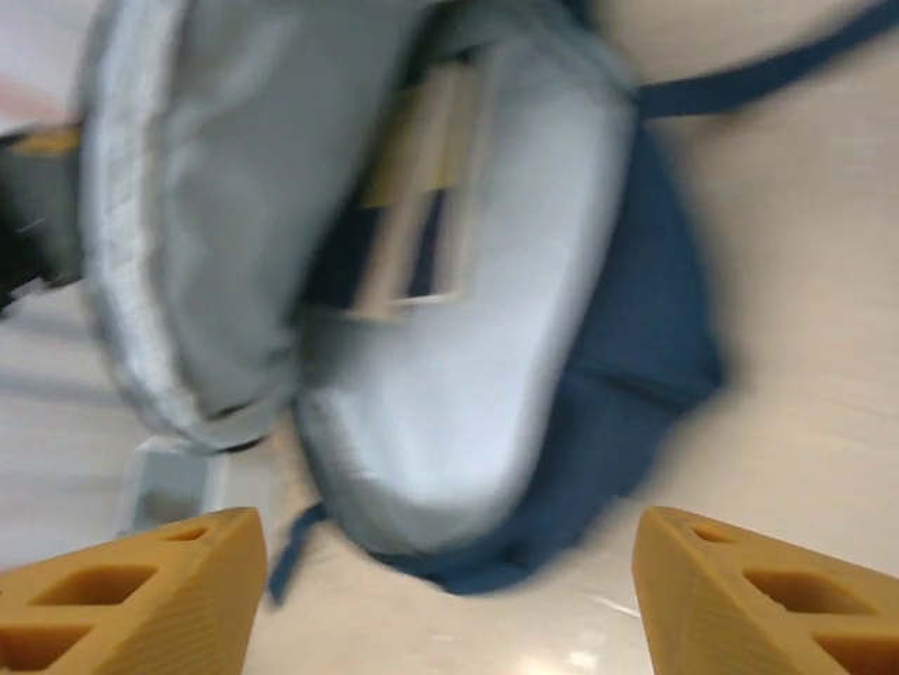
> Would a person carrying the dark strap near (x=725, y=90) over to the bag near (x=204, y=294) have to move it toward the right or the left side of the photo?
Left
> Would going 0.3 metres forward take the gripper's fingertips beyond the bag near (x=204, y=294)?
Yes
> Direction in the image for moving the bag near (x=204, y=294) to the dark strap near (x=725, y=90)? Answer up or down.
Up
